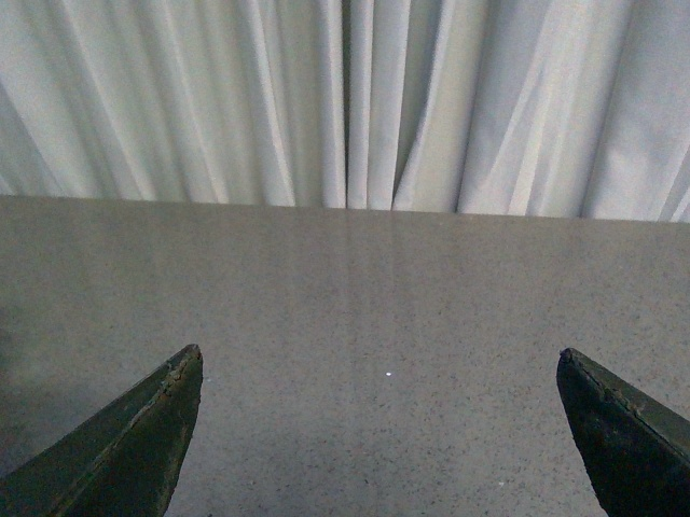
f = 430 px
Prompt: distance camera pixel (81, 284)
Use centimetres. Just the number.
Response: 52.8

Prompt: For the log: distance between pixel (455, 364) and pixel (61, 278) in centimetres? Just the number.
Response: 49.0

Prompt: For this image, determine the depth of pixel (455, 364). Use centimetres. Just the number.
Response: 39.6

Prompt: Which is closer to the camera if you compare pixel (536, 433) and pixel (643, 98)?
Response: pixel (536, 433)

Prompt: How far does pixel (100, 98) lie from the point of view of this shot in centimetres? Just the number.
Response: 63.7

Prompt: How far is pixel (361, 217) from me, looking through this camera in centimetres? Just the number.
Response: 64.9

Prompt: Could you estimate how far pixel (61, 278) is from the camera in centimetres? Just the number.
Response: 54.1

